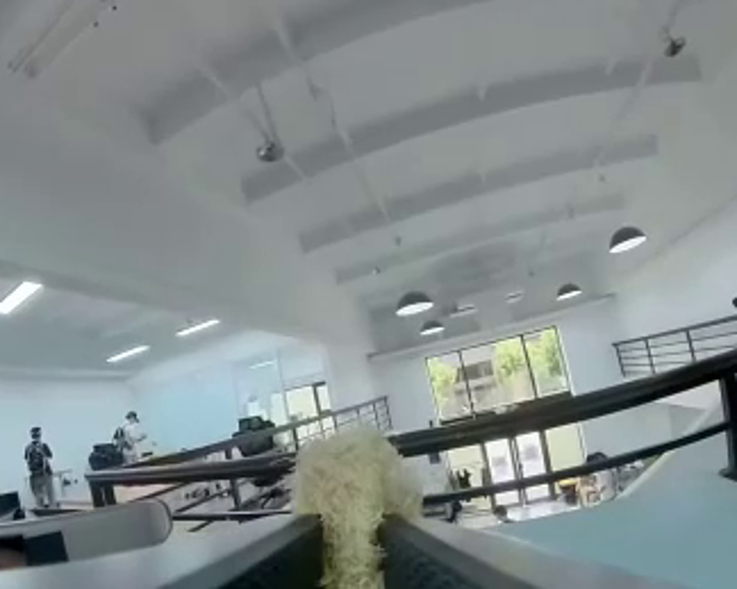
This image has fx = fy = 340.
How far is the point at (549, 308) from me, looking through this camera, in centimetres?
634.5
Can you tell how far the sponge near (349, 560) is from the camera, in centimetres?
8.4
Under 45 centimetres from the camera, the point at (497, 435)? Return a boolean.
false
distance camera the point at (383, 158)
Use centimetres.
385.8
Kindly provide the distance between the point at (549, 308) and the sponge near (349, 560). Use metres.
7.211
